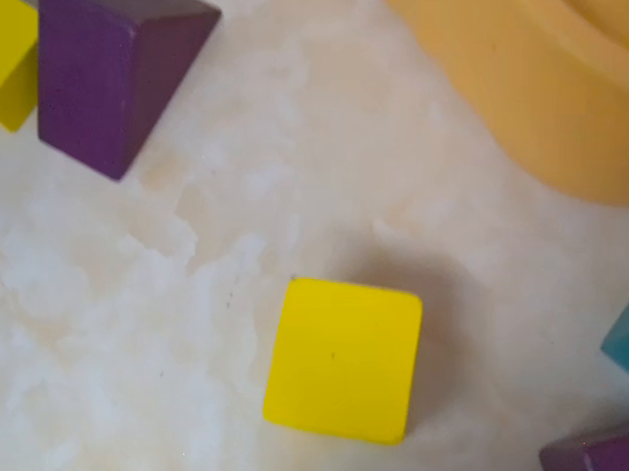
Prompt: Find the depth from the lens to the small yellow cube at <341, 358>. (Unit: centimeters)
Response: Approx. 12.6 centimeters.

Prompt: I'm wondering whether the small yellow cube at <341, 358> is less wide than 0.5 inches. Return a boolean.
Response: False

